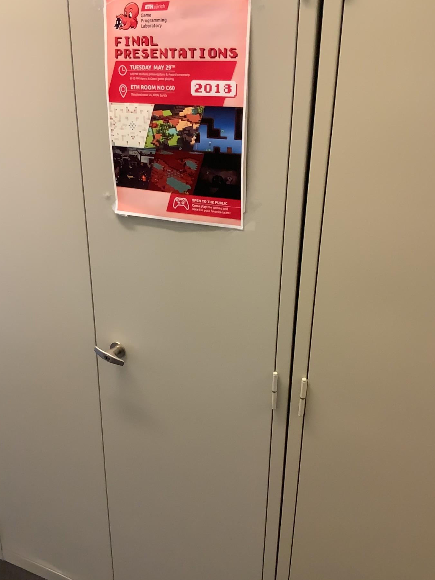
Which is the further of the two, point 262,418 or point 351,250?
point 262,418

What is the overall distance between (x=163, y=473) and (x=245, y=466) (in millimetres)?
247

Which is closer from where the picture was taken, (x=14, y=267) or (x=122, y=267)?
(x=122, y=267)

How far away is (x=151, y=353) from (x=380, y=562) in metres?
0.69

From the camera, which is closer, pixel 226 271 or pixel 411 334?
pixel 411 334

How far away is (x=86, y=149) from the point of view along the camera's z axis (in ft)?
3.62

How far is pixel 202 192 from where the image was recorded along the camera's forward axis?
40.1 inches

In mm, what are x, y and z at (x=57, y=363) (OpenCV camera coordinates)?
(-425, 195, 1374)

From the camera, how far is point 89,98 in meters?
1.05

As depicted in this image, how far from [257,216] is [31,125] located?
0.56m

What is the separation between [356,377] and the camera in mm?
1020

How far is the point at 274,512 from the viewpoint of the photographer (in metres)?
1.22

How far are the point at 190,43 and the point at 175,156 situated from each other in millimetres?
206

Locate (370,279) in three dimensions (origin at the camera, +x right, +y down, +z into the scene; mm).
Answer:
(282, -20, 941)

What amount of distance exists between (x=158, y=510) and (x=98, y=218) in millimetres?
799

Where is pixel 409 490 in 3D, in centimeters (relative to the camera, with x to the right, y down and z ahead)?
(39, 41, 106)

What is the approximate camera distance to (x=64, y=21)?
1021 mm

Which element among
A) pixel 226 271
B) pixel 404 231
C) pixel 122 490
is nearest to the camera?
pixel 404 231

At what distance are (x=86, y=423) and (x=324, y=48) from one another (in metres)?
1.09

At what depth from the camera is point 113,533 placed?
152cm

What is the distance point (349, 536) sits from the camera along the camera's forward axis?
3.80 ft

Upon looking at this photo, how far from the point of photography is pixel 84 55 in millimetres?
1026

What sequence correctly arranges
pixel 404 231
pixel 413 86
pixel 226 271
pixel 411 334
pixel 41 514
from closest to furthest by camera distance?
1. pixel 413 86
2. pixel 404 231
3. pixel 411 334
4. pixel 226 271
5. pixel 41 514
